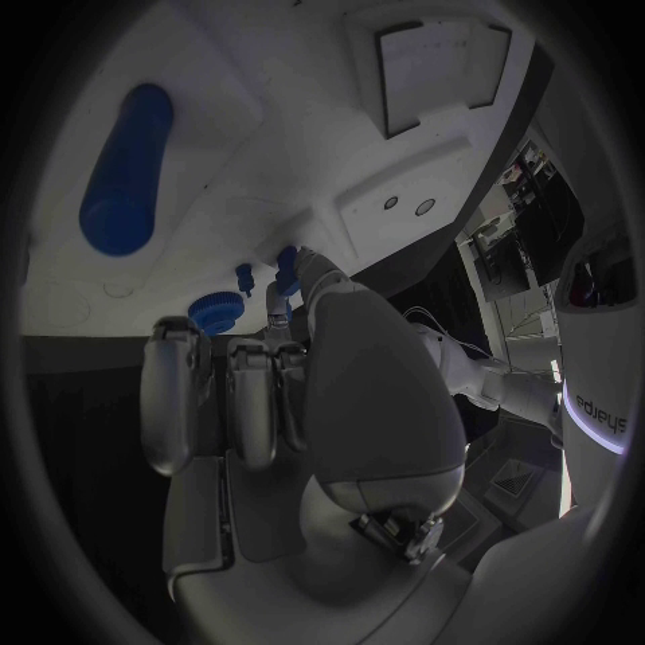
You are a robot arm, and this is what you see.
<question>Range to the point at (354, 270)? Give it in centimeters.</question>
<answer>Roughly 25.3 cm.</answer>
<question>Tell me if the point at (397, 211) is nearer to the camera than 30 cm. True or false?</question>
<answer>True</answer>
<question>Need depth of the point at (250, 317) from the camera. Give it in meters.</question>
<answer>0.259 m or so.</answer>
